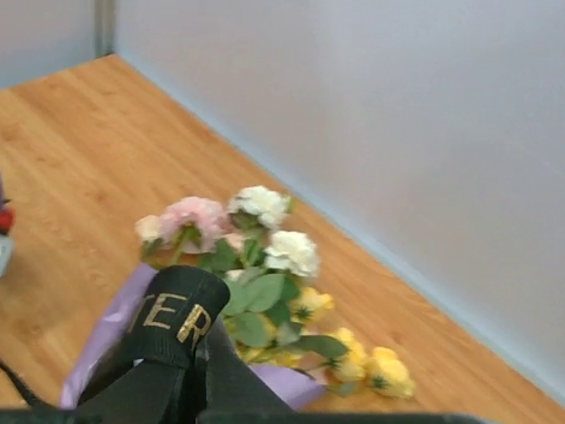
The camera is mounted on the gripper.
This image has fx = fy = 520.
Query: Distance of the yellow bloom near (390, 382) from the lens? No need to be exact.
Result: It's about 57 cm away.
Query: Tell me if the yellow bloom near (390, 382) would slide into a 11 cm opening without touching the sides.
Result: Yep.
